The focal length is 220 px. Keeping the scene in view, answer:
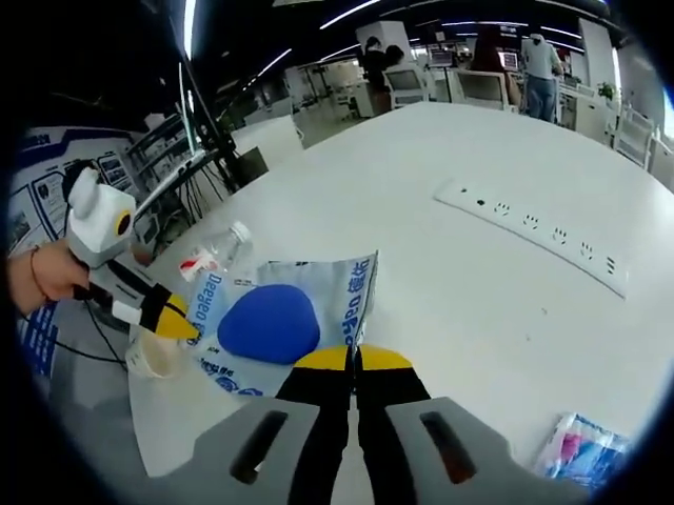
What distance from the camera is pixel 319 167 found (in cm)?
45.6

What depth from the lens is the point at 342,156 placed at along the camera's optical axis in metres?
0.470

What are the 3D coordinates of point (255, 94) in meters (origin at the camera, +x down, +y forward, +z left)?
(-3.409, 3.811, 2.071)

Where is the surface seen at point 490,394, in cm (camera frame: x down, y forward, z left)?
(10.4, 10.6, -10.0)

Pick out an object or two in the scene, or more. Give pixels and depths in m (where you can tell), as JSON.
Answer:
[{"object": "small blue-and-pink wrapped pack", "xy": [579, 452]}, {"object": "long white power strip", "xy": [532, 226], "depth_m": 0.190}]

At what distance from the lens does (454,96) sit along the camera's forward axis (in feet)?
8.045

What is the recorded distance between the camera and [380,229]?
0.260 meters

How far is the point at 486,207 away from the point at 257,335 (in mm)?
281

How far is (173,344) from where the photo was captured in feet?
0.694

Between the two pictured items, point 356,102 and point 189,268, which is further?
point 356,102

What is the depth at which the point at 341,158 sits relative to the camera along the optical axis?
460 mm

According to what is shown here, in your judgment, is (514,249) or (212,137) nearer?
(514,249)

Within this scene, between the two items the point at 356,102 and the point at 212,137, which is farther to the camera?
the point at 356,102

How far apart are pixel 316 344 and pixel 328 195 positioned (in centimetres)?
26.3

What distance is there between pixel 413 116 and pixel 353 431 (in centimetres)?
76.4

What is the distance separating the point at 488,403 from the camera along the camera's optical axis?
101 mm

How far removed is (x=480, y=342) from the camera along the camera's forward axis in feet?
0.448

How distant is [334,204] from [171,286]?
1.109ft
